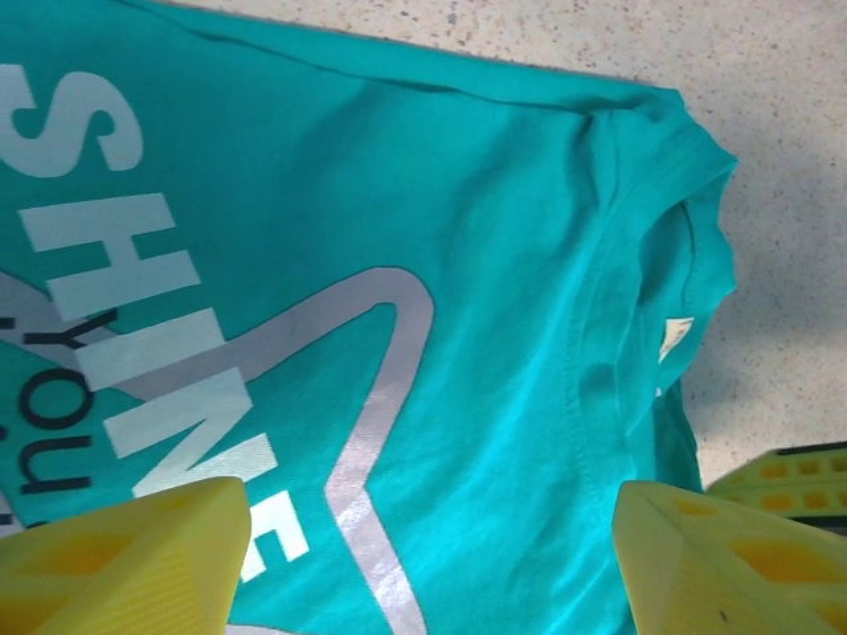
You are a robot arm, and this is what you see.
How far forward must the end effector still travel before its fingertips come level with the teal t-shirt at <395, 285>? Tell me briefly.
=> Approx. 8.3 cm.
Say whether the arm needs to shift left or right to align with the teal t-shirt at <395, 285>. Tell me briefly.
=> The answer is left.
